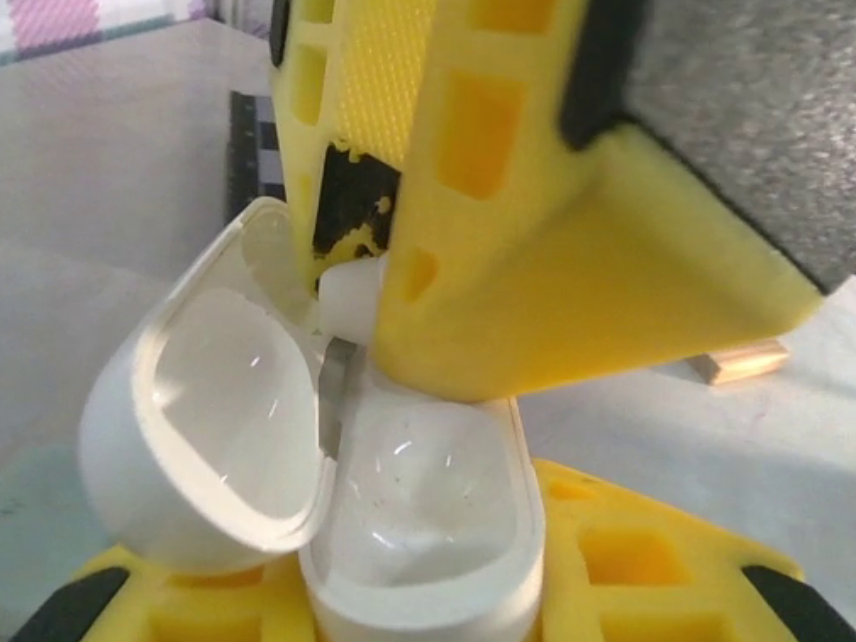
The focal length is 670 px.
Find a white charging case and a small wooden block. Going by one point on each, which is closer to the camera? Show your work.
White charging case: at (224, 463), depth ≈ 5.5 cm
Small wooden block: at (760, 358), depth ≈ 38.8 cm
Depths: 5.5 < 38.8
Closer to the camera: white charging case
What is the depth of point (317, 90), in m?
0.090
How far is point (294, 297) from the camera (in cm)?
8.2
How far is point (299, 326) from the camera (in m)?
0.078
